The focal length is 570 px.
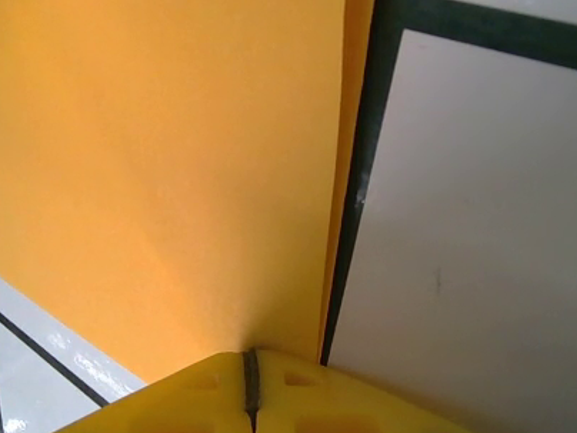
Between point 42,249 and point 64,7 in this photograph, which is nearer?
point 64,7

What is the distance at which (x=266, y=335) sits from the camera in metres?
0.09

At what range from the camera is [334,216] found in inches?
2.95

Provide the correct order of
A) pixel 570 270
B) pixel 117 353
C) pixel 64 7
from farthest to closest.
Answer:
pixel 117 353
pixel 64 7
pixel 570 270

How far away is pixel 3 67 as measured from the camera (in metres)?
0.11

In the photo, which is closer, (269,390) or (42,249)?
(269,390)

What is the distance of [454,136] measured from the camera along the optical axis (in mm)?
62

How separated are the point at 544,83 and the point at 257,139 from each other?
3.6 cm

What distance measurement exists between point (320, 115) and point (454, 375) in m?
0.04

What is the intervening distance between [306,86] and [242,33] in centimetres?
1.1

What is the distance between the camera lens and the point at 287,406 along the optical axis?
0.07m

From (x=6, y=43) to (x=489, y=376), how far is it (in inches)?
3.91

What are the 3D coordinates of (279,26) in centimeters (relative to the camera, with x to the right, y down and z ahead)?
(-0.1, -2.4, 6.8)

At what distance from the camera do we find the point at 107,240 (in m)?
0.11

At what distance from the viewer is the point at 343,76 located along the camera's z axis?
0.218ft

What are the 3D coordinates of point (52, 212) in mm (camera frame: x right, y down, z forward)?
(-49, -1, 114)

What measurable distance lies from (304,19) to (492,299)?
3.9 centimetres

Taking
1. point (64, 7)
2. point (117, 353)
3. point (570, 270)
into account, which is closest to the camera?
point (570, 270)

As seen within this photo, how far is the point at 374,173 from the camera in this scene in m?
0.07

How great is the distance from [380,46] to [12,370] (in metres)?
0.14

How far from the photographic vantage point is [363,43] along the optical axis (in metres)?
0.06

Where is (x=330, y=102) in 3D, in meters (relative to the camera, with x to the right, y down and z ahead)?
(0.005, -0.014, 0.069)
